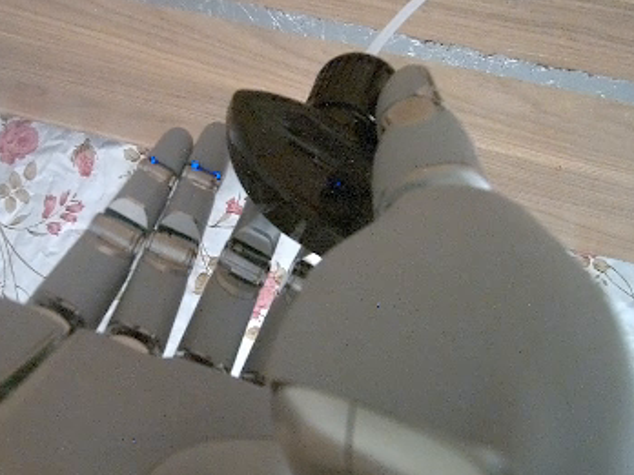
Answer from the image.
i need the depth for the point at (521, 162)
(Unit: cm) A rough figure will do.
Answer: 45 cm
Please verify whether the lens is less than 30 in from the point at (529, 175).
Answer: yes
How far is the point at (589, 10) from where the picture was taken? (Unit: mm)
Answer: 287 mm
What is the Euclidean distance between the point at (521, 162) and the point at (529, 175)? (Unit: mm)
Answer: 24 mm
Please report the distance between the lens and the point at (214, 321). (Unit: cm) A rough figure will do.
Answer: 11 cm
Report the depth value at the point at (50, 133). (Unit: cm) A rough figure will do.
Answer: 51 cm
